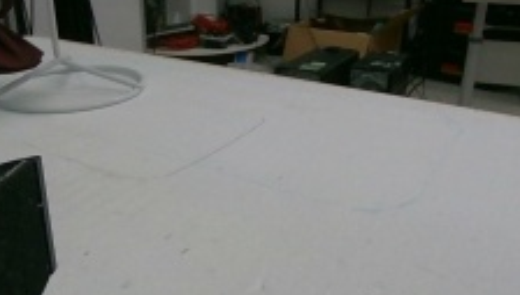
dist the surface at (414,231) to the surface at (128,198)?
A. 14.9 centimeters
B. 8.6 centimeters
A

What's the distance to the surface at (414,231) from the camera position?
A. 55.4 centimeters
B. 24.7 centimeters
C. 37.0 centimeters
B

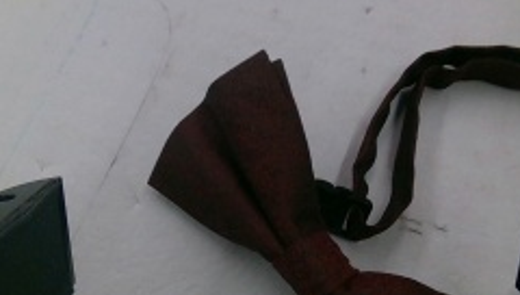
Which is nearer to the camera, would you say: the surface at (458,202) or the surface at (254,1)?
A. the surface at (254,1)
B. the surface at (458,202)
B

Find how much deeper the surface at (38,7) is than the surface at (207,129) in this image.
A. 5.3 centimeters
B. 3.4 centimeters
A

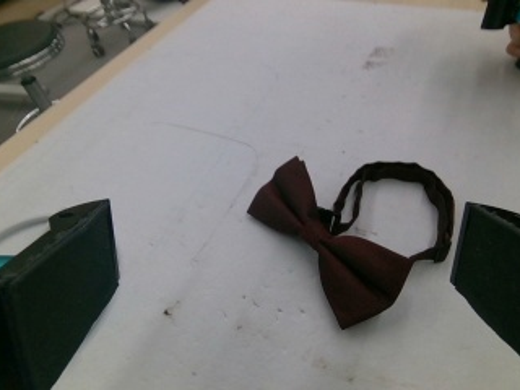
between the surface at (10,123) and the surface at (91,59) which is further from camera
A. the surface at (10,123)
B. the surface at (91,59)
B

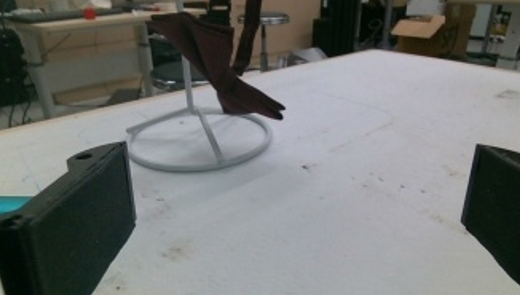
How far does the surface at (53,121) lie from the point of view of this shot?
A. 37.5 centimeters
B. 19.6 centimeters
A

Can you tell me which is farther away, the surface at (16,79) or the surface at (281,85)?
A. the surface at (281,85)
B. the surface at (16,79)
B

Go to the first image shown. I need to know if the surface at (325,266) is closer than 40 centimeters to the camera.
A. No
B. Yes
B

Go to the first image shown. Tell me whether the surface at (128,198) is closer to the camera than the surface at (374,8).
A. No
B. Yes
B

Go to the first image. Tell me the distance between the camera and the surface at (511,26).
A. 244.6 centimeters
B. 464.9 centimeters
A

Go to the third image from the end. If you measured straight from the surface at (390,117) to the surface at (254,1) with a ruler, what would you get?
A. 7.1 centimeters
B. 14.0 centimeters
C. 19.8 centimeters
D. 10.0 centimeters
A

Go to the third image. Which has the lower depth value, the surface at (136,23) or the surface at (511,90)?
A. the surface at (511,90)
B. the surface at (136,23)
A

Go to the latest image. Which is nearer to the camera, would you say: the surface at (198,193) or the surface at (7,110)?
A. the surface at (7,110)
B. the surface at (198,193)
B

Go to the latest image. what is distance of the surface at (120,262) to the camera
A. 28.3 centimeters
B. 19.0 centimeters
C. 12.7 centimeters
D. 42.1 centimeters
B

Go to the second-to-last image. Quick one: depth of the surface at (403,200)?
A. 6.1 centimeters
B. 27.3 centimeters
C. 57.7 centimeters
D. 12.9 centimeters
B

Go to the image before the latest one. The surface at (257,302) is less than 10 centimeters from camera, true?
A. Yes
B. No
B

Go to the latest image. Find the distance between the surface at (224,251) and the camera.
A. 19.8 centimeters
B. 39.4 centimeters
A

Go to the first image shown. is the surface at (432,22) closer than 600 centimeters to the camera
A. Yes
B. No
A

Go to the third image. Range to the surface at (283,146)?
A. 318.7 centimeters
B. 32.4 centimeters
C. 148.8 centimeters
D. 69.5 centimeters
B

